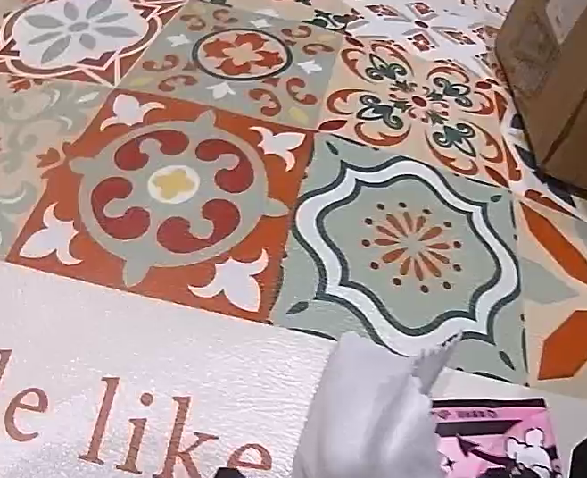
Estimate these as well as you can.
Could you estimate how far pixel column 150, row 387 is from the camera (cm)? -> 14.6 centimeters
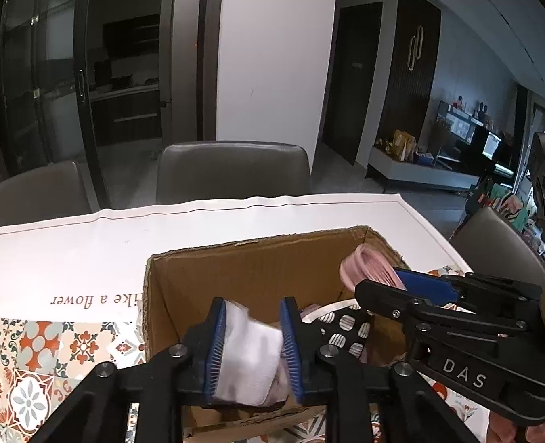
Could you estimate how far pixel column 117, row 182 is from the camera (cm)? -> 191.3 centimeters
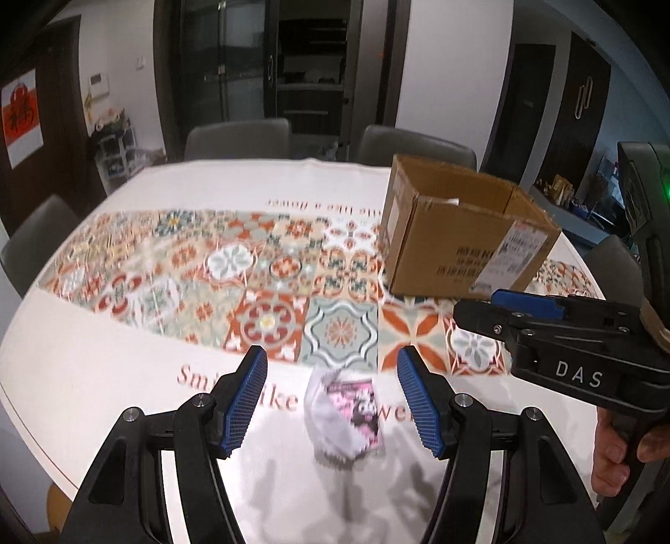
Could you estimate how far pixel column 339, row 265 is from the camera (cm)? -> 38.0 centimeters
